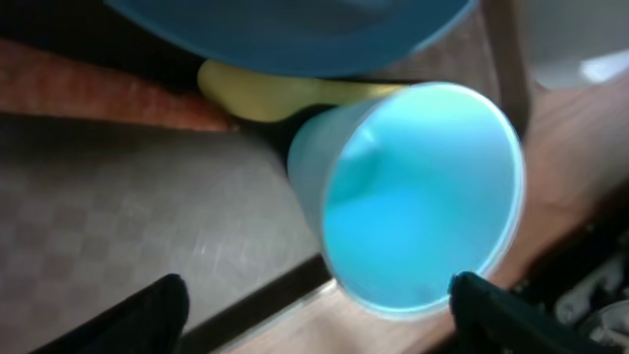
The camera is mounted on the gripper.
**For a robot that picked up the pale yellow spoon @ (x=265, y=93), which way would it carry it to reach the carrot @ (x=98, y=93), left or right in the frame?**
left

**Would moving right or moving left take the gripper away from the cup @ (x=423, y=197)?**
left

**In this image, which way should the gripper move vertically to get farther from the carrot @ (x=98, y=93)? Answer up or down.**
down

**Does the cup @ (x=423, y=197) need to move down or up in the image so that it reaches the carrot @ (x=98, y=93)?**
up

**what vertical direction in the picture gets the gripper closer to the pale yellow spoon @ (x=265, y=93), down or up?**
up

